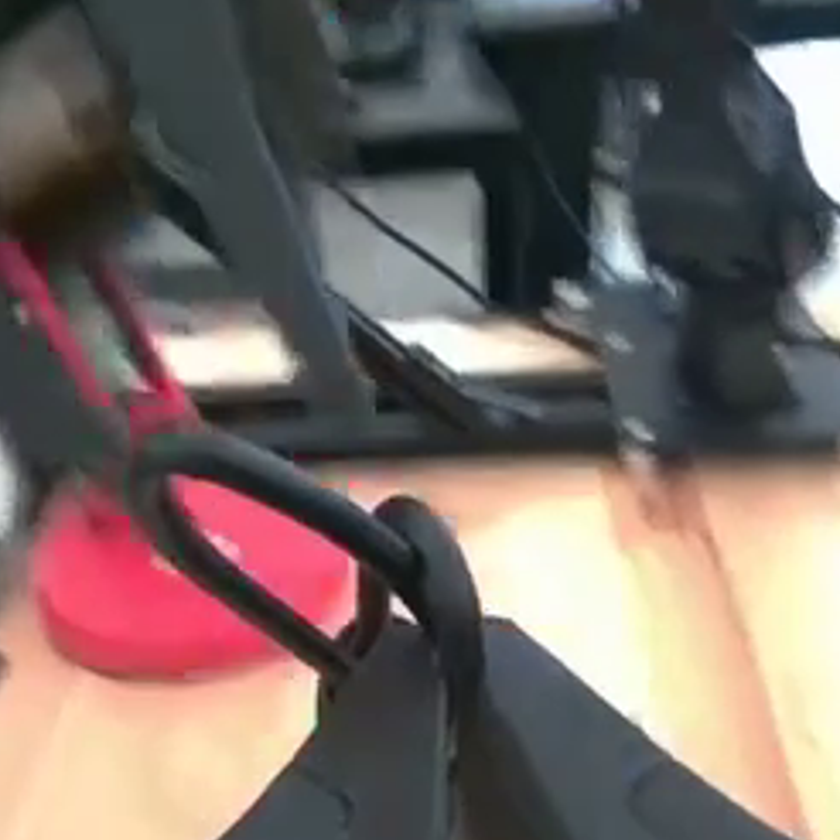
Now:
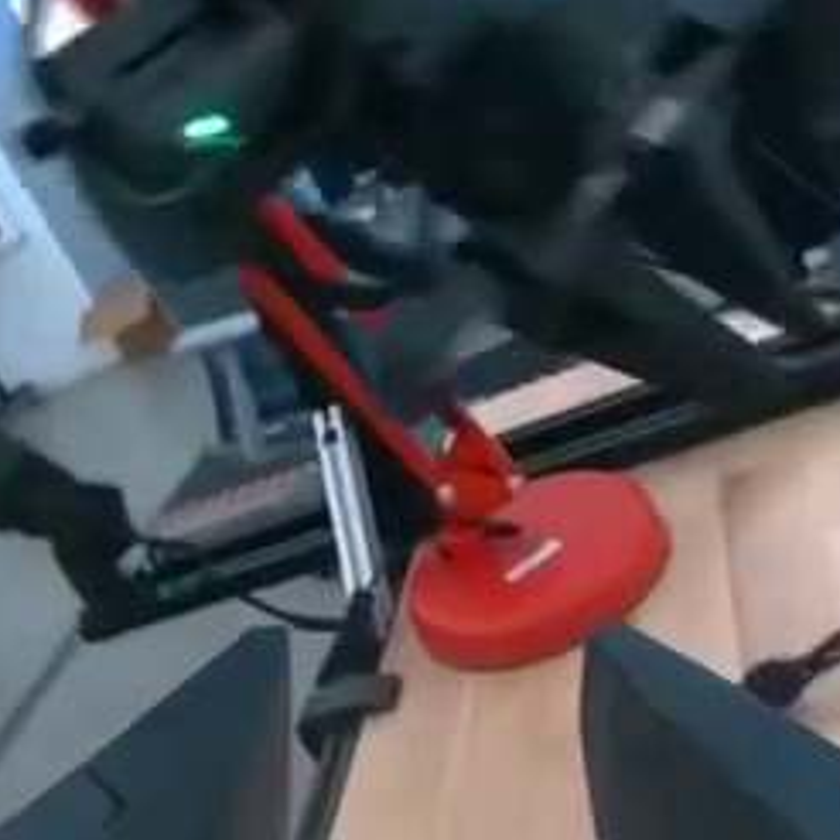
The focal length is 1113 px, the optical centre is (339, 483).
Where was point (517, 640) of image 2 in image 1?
[146, 649]
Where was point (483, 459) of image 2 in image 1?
[167, 410]
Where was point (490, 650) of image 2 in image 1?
[112, 653]
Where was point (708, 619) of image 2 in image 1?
hidden
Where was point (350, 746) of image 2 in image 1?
out of view
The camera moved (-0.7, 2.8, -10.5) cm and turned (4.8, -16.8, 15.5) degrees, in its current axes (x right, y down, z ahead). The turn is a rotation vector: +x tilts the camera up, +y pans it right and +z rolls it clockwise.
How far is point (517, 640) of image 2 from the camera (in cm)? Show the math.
Match in image 1: (146, 649)
Lens distortion: small
Corrected for the turn = (146, 649) rotated by (-4.8, 16.8, -15.5) degrees = (536, 747)
Shift in y = 747 - 640 = 107 px
Pixels from centre = 747 - 483 = 264 px
Depth = (focal length * move down - pixels from centre * move ahead) / shift = (1113 * 2.8 - 264 * (-10.5)) / 107 = (3116.4 - (-2772)) / 107 = 5888.4 / 107 = 55.0 cm
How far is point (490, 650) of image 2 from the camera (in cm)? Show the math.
Match in image 1: (112, 653)
Lens distortion: small
Corrected for the turn = (112, 653) rotated by (-4.8, 16.8, -15.5) degrees = (504, 758)
Shift in y = 758 - 650 = 108 px
Pixels from centre = 758 - 483 = 275 px
Depth = (focal length * move down - pixels from centre * move ahead) / shift = (1113 * 2.8 - 275 * (-10.5)) / 108 = (3116.4 - (-2887.5)) / 108 = 6003.9 / 108 = 55.6 cm
